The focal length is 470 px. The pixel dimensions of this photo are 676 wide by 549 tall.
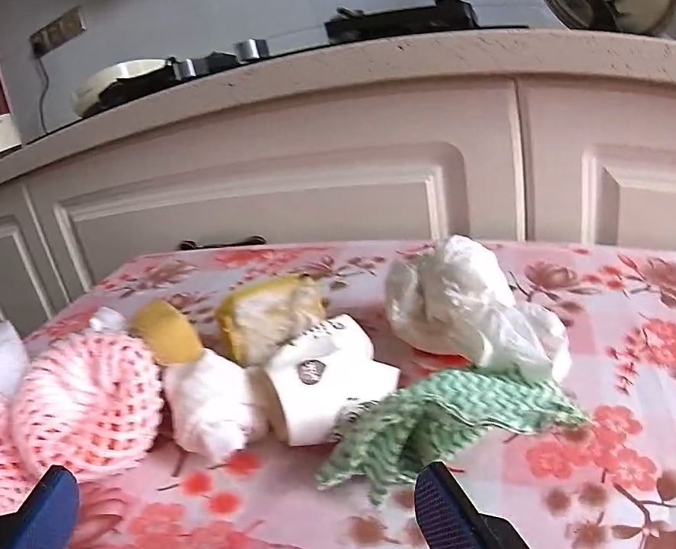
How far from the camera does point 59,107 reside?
4.148 ft

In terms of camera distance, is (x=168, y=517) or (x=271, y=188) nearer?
(x=168, y=517)

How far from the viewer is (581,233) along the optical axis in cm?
44.2

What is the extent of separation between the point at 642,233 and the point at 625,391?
25.9 cm

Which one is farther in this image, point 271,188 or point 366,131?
point 271,188

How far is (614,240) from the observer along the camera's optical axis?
43.0 cm

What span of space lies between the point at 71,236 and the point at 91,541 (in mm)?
628

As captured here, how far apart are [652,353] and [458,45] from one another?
0.955ft

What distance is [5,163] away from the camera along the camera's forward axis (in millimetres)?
623

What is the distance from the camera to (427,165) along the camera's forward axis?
46.9 centimetres

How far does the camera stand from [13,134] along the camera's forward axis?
3.759 feet

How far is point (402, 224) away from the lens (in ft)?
1.664

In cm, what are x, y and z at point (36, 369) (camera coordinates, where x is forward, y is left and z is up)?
(21.3, 16.2, -4.8)

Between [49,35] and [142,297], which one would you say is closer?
[142,297]

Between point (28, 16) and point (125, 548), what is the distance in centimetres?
164.4

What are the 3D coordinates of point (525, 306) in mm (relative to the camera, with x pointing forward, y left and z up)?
(219, -93, -13)

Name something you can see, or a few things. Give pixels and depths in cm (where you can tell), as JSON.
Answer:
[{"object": "green rag", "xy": [435, 424], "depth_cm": 18.7}, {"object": "white plastic bag", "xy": [466, 310], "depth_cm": 24.4}, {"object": "paper cup", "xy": [321, 386], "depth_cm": 21.7}, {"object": "floral tablecloth", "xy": [664, 379]}]

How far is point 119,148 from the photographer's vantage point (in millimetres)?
570
